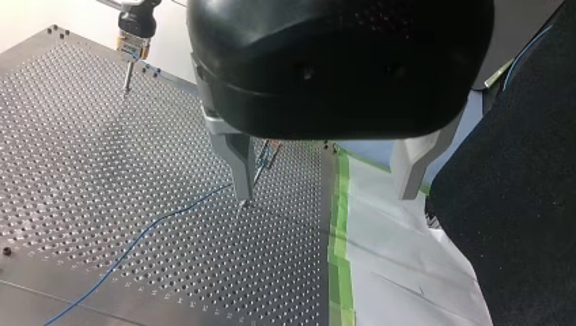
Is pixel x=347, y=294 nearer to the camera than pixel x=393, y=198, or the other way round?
pixel x=347, y=294
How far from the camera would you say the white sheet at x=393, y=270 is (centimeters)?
90.3
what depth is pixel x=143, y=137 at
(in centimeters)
87.9
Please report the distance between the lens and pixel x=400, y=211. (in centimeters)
111.3
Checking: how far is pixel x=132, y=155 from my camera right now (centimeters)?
82.4
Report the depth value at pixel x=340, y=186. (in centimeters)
105.4
